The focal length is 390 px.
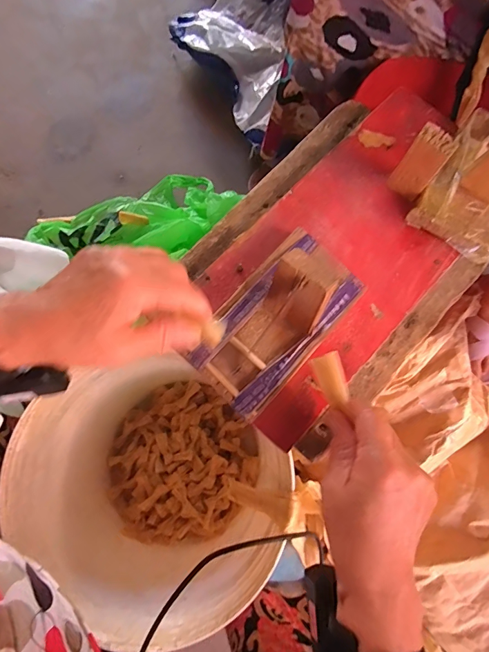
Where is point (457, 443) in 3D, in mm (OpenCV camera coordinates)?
(323, 179, 592)

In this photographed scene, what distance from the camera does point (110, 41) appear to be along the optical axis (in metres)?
0.962

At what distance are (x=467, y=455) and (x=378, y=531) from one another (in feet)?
1.681

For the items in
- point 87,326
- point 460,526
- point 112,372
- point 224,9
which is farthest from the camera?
point 224,9

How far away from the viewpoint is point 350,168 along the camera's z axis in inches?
15.94

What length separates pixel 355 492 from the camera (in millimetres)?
259

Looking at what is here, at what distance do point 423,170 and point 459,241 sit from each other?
0.249 feet

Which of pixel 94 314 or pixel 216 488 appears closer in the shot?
pixel 94 314

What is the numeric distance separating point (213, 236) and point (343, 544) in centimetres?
29.0

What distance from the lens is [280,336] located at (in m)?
0.346

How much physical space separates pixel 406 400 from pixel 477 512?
212 mm

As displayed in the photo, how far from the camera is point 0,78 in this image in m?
0.930

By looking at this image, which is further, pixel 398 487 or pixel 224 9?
pixel 224 9

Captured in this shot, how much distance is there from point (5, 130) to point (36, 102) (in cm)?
10.3

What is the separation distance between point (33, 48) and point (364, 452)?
47.10 inches

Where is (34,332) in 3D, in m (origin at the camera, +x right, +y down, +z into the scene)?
(-0.135, 0.004, 0.251)

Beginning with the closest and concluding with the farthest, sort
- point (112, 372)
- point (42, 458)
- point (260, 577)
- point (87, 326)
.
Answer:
point (87, 326)
point (260, 577)
point (42, 458)
point (112, 372)

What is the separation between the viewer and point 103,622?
0.389 meters

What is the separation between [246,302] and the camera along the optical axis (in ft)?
1.136

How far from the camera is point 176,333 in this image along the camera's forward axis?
0.938 feet

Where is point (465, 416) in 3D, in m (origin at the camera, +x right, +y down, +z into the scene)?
(0.328, 0.134, 0.579)

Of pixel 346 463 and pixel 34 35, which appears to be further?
pixel 34 35

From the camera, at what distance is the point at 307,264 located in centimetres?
28.4
